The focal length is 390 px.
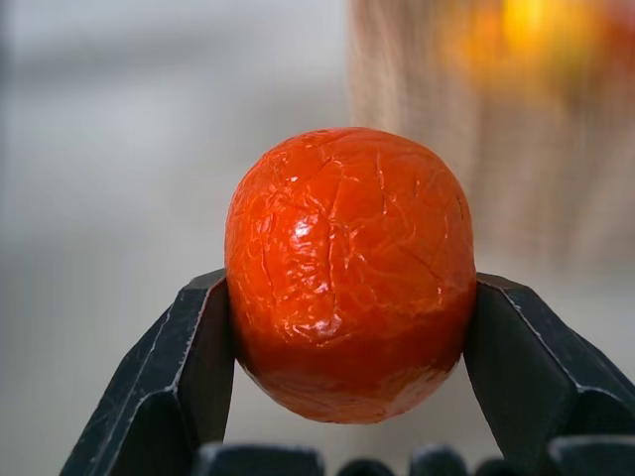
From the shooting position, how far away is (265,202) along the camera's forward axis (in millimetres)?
78

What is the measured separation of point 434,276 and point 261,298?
0.032 metres

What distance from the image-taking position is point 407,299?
0.229 feet

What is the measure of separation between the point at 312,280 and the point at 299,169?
2.3 cm

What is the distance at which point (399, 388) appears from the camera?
75mm

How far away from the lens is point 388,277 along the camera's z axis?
69 millimetres

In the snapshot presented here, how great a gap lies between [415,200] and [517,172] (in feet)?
0.336

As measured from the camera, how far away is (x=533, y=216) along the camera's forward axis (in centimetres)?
16.6

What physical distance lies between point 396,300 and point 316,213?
2.1cm

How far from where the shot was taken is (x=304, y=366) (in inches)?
2.77

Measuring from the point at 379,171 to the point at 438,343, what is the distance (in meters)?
0.035

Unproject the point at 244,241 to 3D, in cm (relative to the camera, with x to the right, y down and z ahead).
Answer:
(-1.4, 0.1, 7.8)

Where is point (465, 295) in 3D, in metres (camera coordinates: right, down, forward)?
(0.030, 0.012, 0.078)

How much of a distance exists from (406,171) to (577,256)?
6.05 inches

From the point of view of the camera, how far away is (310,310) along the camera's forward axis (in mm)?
68

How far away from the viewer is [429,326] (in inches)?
2.82

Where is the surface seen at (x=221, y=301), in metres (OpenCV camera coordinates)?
(-0.019, 0.013, 0.081)

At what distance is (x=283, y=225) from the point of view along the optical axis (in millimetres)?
73
